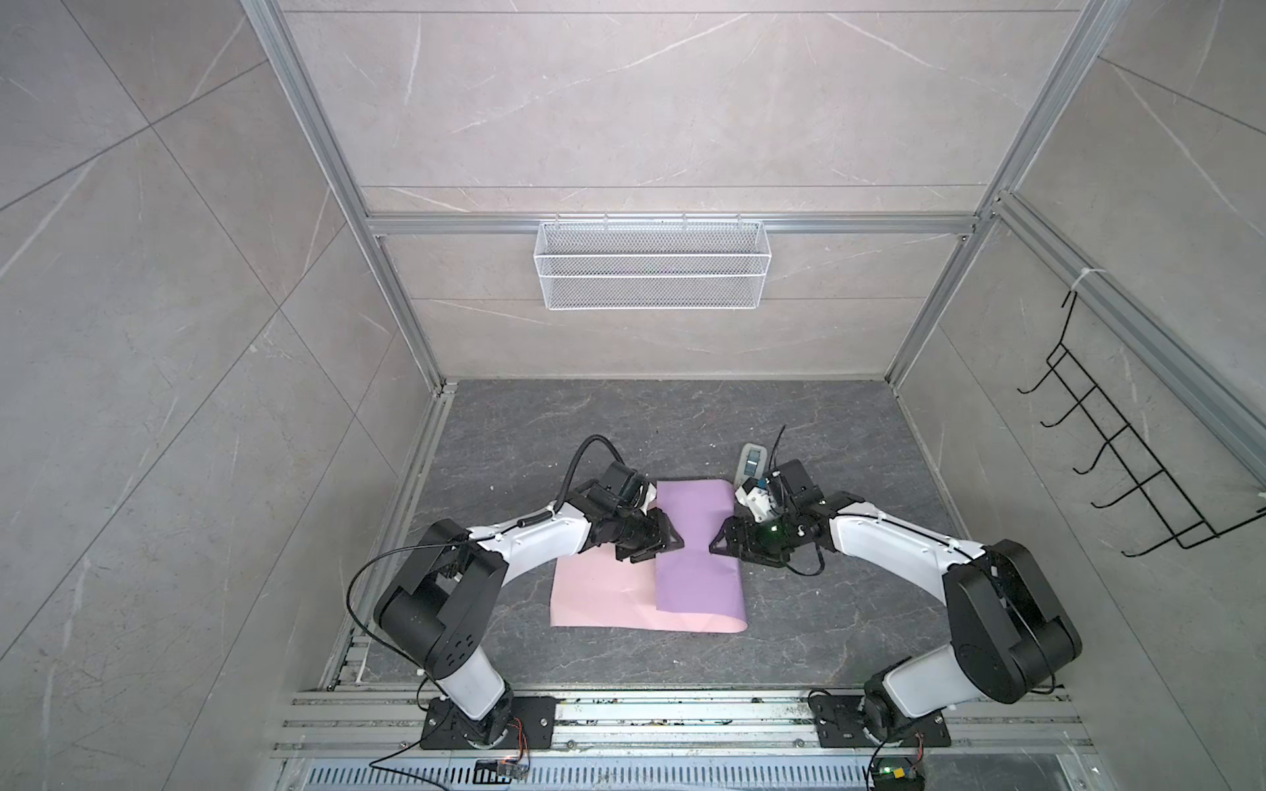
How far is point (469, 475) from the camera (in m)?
1.049
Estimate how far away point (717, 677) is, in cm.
79.6
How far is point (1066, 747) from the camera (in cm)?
73.2
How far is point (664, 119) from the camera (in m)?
0.799
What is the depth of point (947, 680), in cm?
54.3
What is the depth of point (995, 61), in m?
0.752
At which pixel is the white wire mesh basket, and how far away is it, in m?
(573, 273), 0.952 m
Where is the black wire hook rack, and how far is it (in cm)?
(1186, 525), 59.8 cm
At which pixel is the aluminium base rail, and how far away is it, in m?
(605, 739), 0.743 m
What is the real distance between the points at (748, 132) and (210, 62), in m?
0.767
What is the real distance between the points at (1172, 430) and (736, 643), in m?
0.680
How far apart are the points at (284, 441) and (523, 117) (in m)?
0.651
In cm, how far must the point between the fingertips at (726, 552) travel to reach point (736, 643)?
15.1
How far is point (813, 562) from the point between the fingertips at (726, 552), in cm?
18.0
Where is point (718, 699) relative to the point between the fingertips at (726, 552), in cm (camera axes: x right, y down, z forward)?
-3.0, 21.4, -9.5
